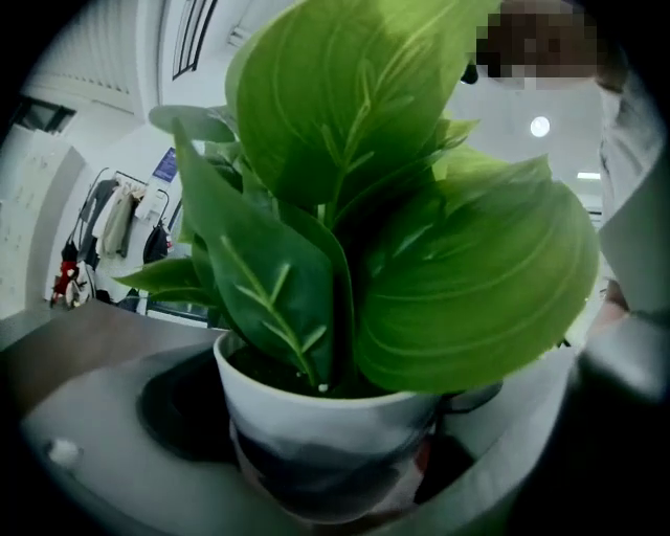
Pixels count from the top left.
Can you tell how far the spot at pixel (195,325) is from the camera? Its depth is about 1.85 metres.
